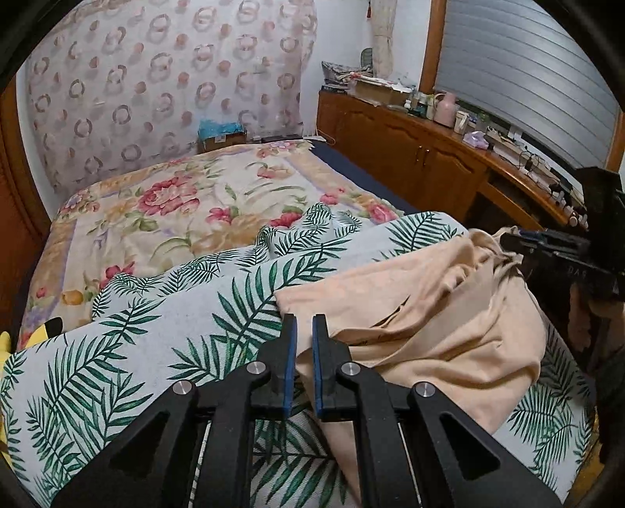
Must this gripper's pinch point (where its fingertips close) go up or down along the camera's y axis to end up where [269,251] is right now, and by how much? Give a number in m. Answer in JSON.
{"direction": "up", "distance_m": 0.062}

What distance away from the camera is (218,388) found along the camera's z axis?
69mm

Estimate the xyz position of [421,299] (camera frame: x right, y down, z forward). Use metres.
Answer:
(0.083, 0.026, 0.160)

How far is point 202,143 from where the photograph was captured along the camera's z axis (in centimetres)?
137.6

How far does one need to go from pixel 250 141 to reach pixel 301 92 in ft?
2.064

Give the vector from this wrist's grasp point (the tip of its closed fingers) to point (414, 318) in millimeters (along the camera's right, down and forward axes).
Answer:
(73, 3, 18)

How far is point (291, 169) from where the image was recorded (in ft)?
3.112

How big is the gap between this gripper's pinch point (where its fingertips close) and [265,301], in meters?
0.071

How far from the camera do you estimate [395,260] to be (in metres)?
0.215

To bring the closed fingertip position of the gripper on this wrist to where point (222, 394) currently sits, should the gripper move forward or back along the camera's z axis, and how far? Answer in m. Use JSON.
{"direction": "back", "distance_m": 0.067}

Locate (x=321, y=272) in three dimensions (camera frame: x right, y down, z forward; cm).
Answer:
(1.3, 0.9, 21.7)

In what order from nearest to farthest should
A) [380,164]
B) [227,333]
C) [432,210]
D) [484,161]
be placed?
[227,333], [484,161], [432,210], [380,164]

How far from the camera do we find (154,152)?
4.324 ft

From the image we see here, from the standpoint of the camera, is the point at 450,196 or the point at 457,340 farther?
the point at 450,196

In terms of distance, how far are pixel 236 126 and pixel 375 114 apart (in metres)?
0.956

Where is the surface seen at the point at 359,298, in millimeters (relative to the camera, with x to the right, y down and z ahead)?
(40, 27, 177)

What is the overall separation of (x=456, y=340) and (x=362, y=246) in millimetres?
138

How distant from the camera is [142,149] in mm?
1250

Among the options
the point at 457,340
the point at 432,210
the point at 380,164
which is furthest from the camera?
the point at 380,164

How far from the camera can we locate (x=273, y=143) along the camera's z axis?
1.155 m

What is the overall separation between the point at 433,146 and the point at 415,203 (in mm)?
374

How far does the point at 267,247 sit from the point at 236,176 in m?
0.451

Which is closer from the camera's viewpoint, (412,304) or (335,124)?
(412,304)

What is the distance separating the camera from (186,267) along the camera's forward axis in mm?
522

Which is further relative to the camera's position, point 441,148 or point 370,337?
point 441,148

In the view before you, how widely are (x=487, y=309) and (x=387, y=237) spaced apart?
0.449ft

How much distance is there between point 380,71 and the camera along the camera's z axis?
1.391 metres
